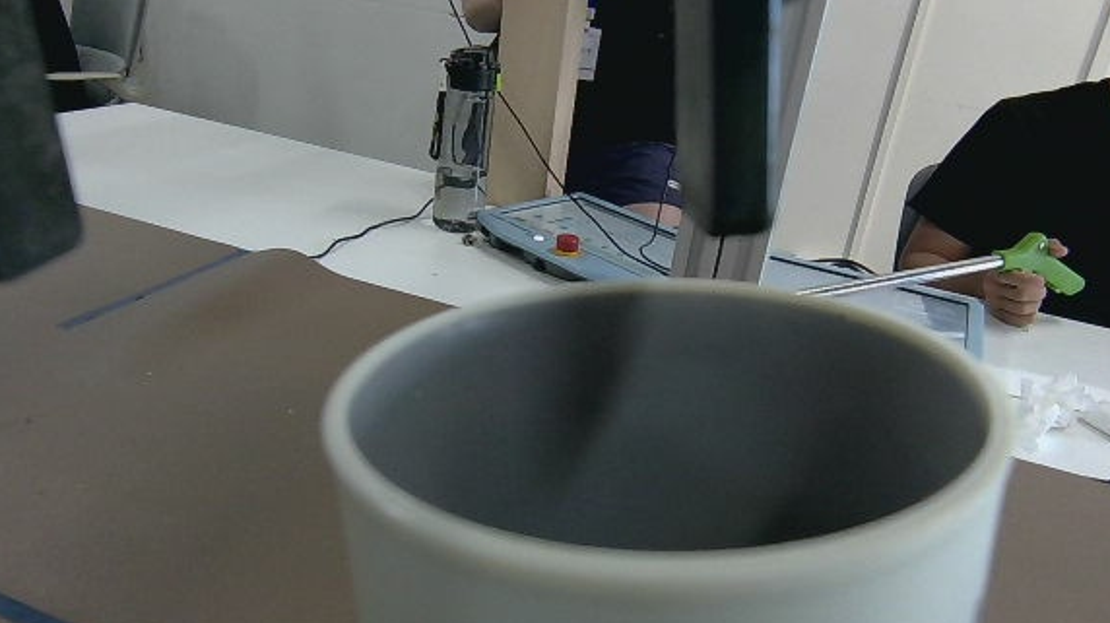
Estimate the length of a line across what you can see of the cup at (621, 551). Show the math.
Real size ~ 7.4 cm
Endpoints: (350, 551), (992, 551)
Size in the image = 992 - 350 = 642 px
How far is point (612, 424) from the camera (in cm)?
15.2
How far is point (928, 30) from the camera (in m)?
2.24
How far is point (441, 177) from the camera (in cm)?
119.5
